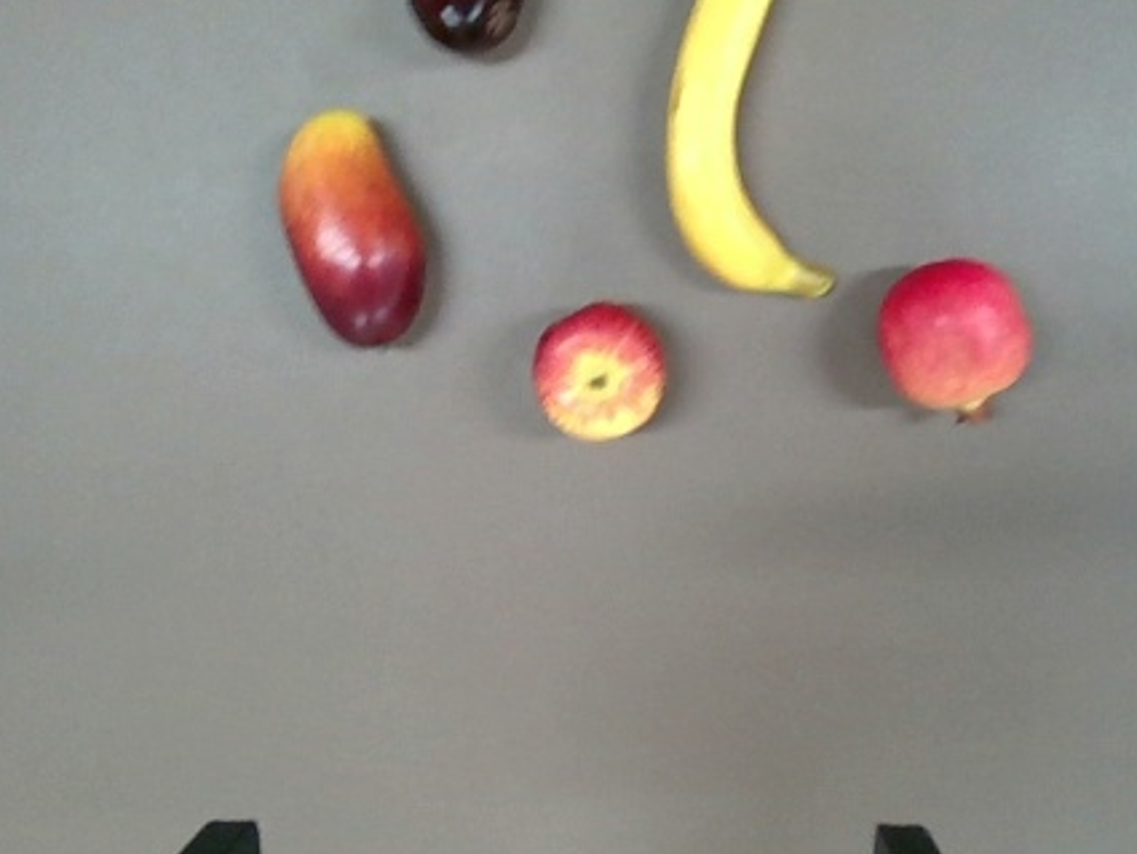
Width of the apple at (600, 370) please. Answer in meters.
0.07
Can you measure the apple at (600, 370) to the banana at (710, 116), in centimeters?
14
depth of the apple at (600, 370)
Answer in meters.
0.53
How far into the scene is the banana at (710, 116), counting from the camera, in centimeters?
53
